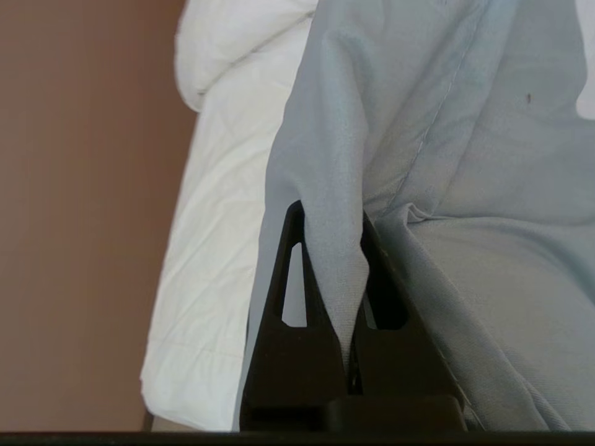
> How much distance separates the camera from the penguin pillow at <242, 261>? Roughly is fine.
Can't see any penguin pillow
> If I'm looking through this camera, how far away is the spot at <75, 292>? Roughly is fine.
About 1.5 meters
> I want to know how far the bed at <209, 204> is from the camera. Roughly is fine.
About 0.9 meters
